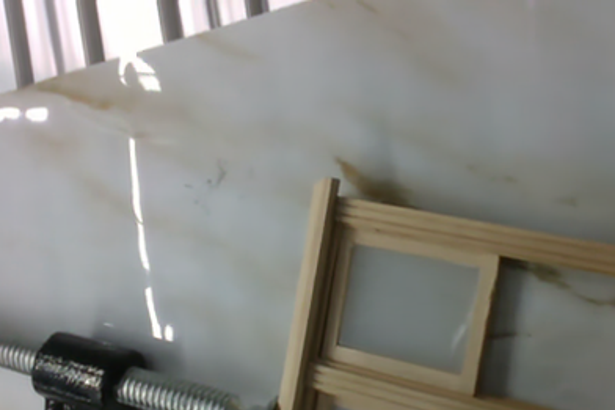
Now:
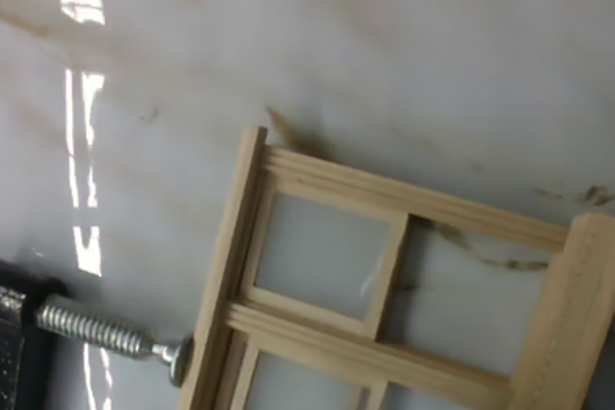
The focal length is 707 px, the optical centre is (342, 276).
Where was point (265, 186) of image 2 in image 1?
[342, 239]
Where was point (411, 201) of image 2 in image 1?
[501, 243]
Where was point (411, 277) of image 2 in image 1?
[507, 323]
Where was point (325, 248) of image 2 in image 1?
[410, 300]
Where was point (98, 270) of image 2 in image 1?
[174, 339]
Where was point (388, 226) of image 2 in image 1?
[477, 272]
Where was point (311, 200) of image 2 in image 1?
[391, 250]
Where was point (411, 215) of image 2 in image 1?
[502, 258]
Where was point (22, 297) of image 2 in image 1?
[101, 373]
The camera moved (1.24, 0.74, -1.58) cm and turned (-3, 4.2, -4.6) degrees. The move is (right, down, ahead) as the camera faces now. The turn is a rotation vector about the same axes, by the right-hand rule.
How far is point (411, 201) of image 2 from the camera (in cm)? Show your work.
In image 1: (501, 243)
Lens distortion: small
Without the rotation = (501, 243) rotated by (3, -4.2, 4.6) degrees = (451, 217)
Disparity in x = 451 - 411 = 40 px
Pixels from centre = 451 - 342 = 109 px
Depth = (focal length × move right - pixels from centre × move ahead) / disparity = (707 × 1.24 - 109 × (-1.58)) / 40 = (876.68 - (-172.22)) / 40 = 1048.9 / 40 = 26.2 cm
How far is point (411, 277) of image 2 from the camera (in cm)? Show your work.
In image 1: (507, 323)
Lens distortion: small
Without the rotation = (507, 323) rotated by (3, -4.2, 4.6) degrees = (450, 296)
Disparity in x = 450 - 411 = 39 px
Pixels from centre = 450 - 342 = 108 px
Depth = (focal length × move right - pixels from centre × move ahead) / disparity = (707 × 1.24 - 108 × (-1.58)) / 39 = (876.68 - (-170.64)) / 39 = 1047.32 / 39 = 26.9 cm
